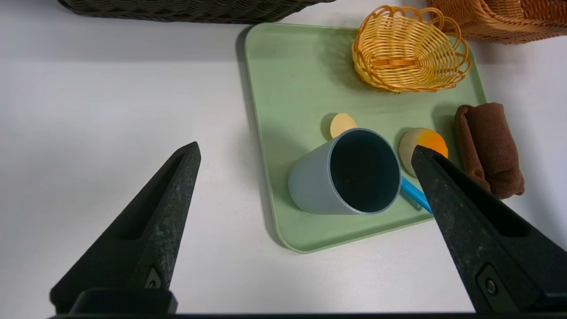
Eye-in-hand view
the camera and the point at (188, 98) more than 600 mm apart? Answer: no
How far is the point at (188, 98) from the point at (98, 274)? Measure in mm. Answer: approx. 262 mm
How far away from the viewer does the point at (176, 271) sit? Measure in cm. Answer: approx. 27 cm
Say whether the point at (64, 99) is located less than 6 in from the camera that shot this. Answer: no
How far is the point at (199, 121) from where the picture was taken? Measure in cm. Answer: approx. 30 cm
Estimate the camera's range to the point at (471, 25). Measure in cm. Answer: approx. 40 cm
